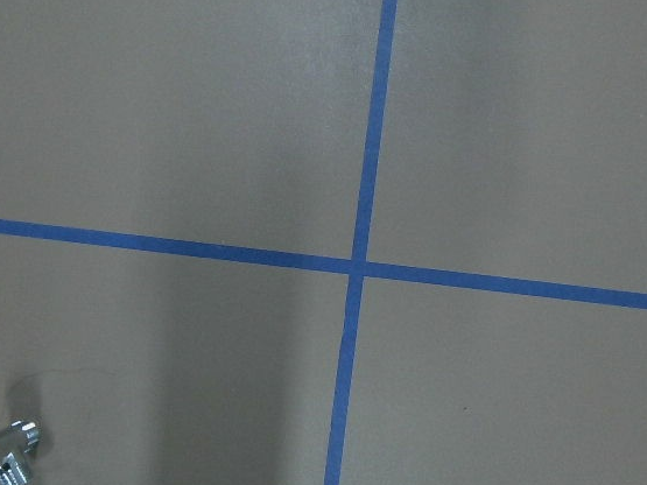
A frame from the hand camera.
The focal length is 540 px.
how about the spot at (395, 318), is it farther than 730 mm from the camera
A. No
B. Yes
A
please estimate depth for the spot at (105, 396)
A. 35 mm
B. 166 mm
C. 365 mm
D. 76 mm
C
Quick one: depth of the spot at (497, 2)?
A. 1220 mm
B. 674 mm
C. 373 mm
C
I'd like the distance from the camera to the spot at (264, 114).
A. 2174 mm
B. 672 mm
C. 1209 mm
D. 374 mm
D
